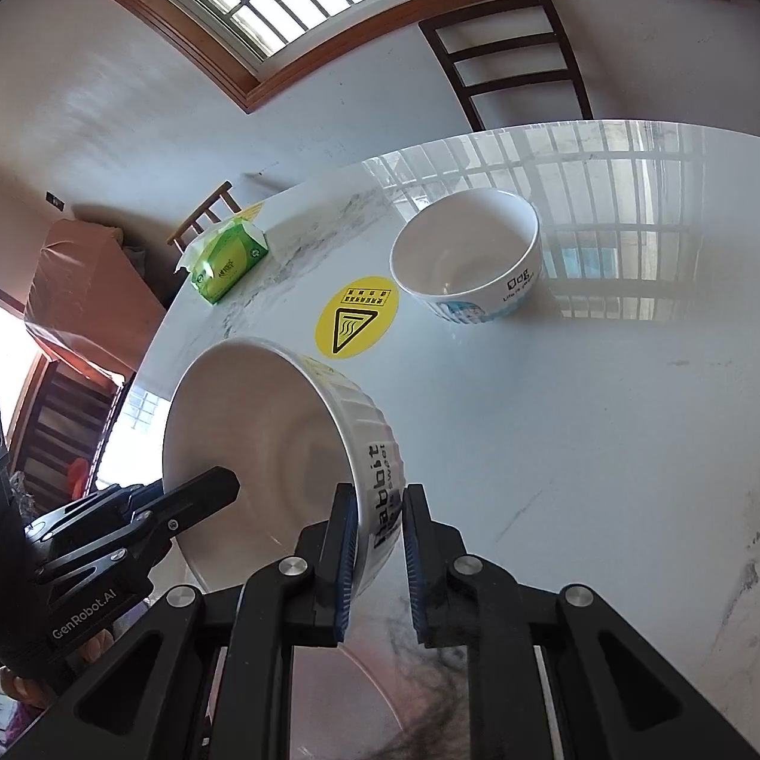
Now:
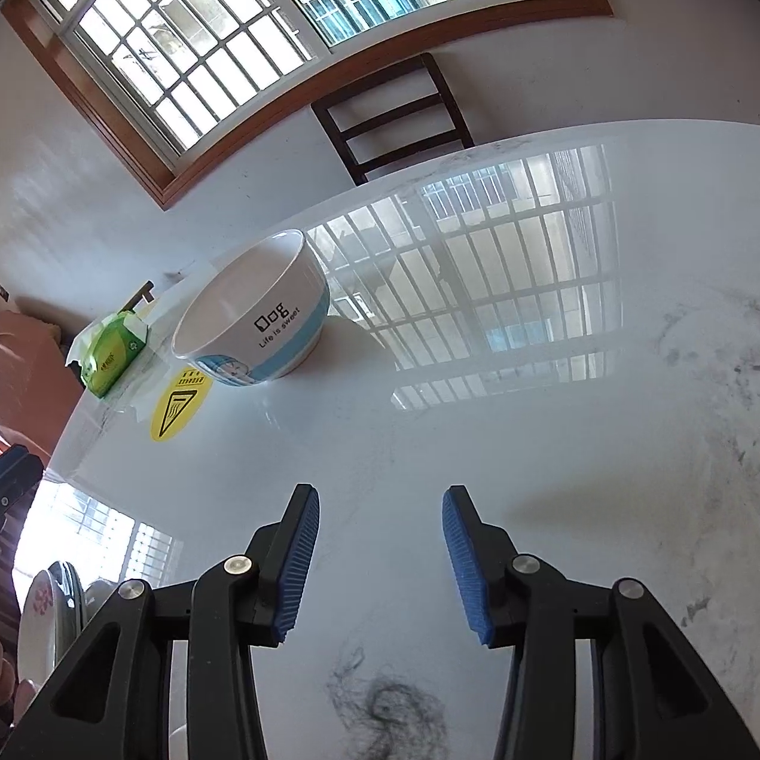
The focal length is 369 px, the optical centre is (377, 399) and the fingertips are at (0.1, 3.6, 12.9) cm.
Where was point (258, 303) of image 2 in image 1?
[513, 269]
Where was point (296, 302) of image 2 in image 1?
[533, 268]
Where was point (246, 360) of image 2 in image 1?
[487, 308]
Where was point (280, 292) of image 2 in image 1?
[527, 261]
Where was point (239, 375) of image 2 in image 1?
[472, 317]
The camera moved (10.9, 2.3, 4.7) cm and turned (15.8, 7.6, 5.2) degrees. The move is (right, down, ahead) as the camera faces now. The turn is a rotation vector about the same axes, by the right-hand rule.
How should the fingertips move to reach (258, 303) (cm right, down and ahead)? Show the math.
In image 1: (513, 269)
Lens distortion: too large to triangulate
Depth by eye ≈ 17.4 cm
Right of the camera ≈ -6.0 cm
Down from the camera ≈ -4.9 cm
From the fingertips = (right, down, depth) - fingertips = (-6.0, -4.9, 17.4) - (0.1, 3.6, 12.9) = (-6.1, -8.5, 4.5) cm
Would closing now pinch that exact spot? no
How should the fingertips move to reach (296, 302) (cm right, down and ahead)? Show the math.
In image 1: (533, 268)
Lens distortion: too large to triangulate
Depth by eye ≈ 18.9 cm
Right of the camera ≈ -4.3 cm
Down from the camera ≈ -5.2 cm
From the fingertips = (right, down, depth) - fingertips = (-4.3, -5.2, 18.9) - (0.1, 3.6, 12.9) = (-4.4, -8.8, 6.0) cm
Would closing now pinch that exact spot? no
